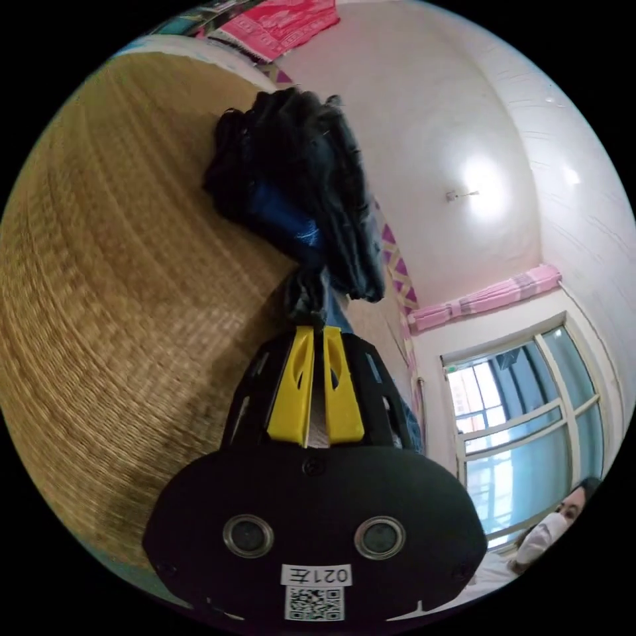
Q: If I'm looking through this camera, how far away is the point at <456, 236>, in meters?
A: ~1.564 m.
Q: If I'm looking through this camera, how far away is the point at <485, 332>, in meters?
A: ~1.621 m.
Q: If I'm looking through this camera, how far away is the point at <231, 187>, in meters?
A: ~0.159 m.
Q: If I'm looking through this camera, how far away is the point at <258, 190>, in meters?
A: ~0.162 m.
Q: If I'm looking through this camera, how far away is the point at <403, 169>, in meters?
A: ~1.268 m.
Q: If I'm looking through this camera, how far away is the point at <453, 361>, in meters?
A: ~1.766 m.
